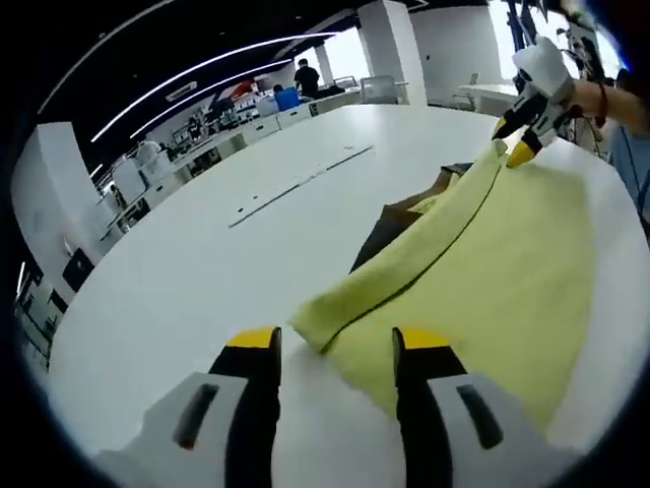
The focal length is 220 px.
1. Depth to point x=419, y=103, please. Give it in centimetres. Roughly is fine.
Approx. 341 cm
2. Hey, which is nearer the camera, point x=289, y=293 or point x=359, y=96?
Point x=289, y=293
3. i need the depth for point x=453, y=251
Give it in centimetres. Roughly is fine.
Approx. 16 cm
4. What is the distance between the camera and point x=455, y=339? Give it in centimetres. Roughly is fine.
Approx. 11 cm
